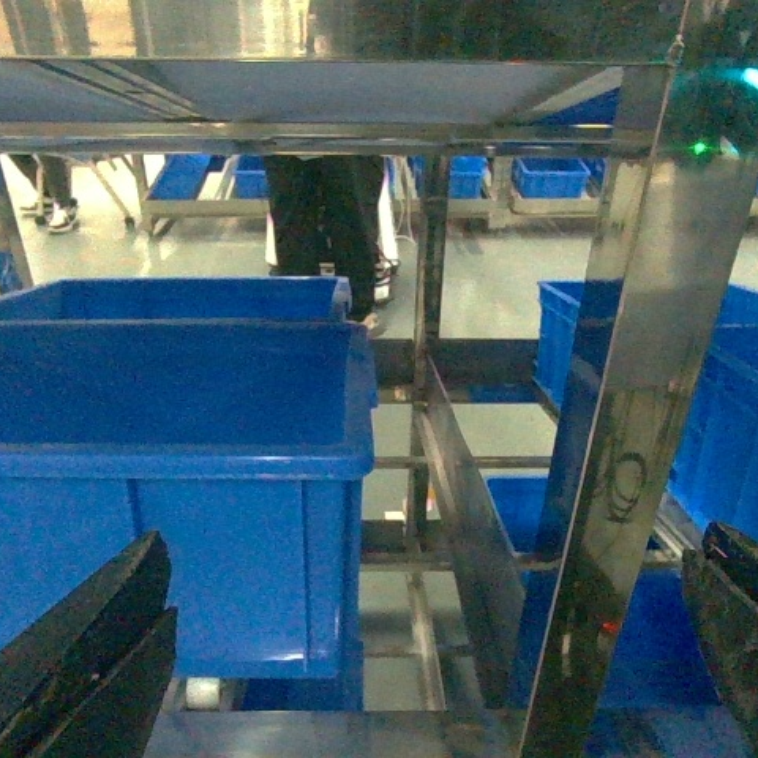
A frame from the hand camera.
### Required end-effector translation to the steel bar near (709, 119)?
Approximately 9 centimeters to the right, 4 centimeters up and 13 centimeters forward.

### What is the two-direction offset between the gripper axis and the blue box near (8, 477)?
The in-plane displacement from the gripper axis to the blue box near (8, 477) amounts to 21 centimeters to the left and 15 centimeters down.

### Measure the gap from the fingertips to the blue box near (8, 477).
I estimate 33 centimeters.

